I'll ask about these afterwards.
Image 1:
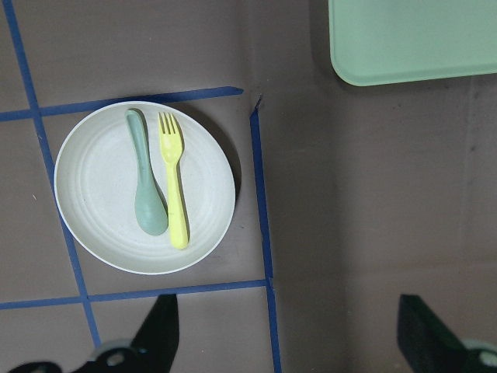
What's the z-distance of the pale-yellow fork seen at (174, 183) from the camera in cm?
41.6
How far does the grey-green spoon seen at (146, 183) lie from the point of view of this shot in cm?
41.8
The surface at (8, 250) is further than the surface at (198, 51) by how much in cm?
7.1
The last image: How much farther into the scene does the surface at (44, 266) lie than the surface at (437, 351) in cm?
35.5
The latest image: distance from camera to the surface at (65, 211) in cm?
41.5
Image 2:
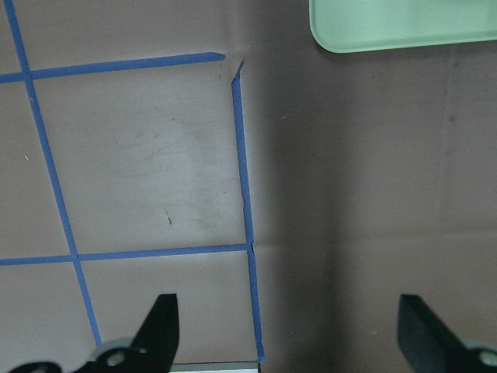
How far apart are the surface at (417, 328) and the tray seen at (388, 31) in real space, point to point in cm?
35.9
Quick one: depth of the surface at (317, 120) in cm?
42.6
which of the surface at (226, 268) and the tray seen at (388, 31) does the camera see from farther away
surface at (226, 268)
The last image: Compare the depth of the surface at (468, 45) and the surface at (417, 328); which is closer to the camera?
surface at (417, 328)
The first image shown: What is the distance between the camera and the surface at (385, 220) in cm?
44.1
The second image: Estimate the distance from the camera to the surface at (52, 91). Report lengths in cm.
42.3
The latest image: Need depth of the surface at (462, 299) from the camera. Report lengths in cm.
50.0
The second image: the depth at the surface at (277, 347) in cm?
53.7
